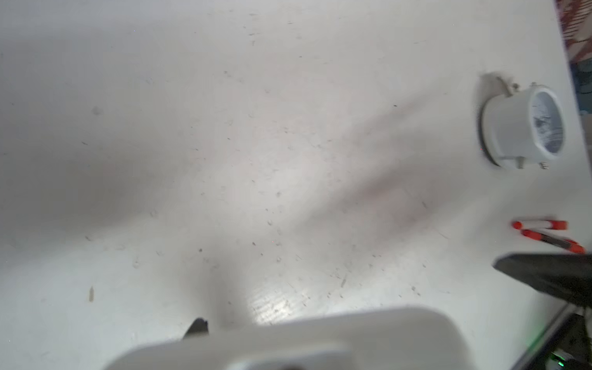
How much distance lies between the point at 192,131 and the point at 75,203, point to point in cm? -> 8.3
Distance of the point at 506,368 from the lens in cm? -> 34.3
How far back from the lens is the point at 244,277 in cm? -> 19.7
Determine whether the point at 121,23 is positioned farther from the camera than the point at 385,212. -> No
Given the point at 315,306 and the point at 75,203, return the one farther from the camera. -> point at 315,306
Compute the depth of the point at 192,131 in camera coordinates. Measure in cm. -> 18.3
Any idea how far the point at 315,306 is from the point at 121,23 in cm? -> 24.4
